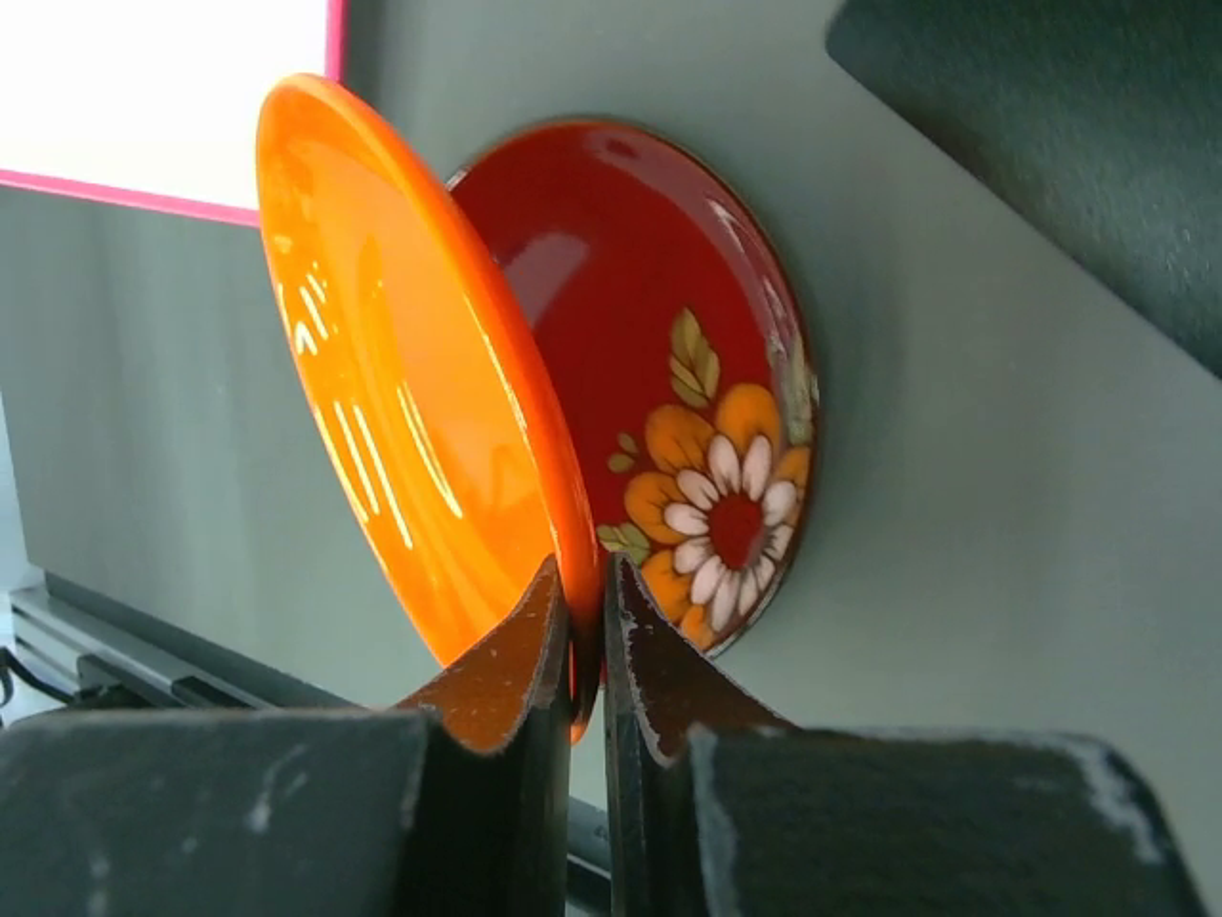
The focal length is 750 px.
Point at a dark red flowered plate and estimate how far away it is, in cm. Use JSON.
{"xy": [642, 272], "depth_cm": 19.9}
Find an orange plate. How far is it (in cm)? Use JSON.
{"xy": [430, 396], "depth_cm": 19.1}
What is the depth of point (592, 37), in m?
0.21
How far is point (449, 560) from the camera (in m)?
0.20
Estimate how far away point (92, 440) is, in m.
0.50
